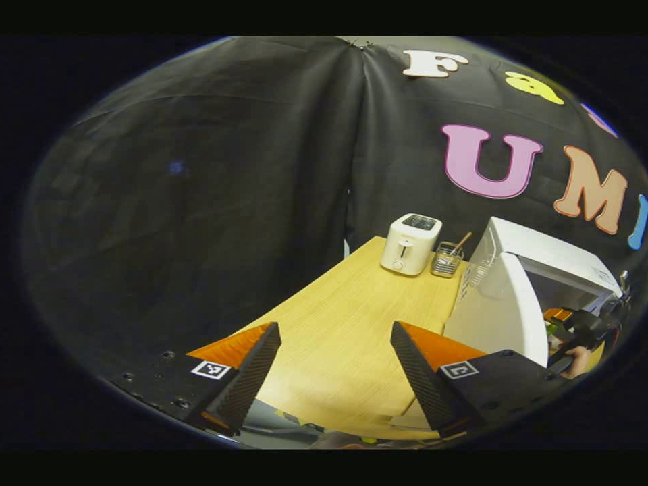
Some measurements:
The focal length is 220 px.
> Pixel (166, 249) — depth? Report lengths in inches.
15.4 in
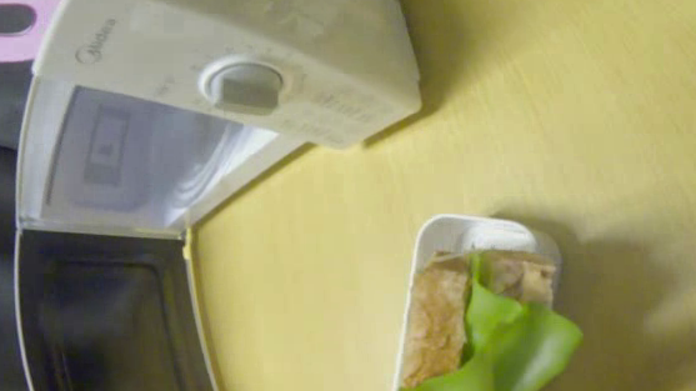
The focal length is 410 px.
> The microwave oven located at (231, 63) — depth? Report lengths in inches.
7.7 in
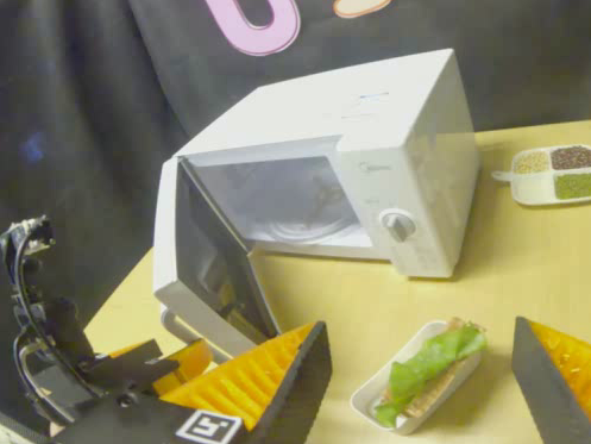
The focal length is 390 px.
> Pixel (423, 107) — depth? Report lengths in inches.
15.3 in
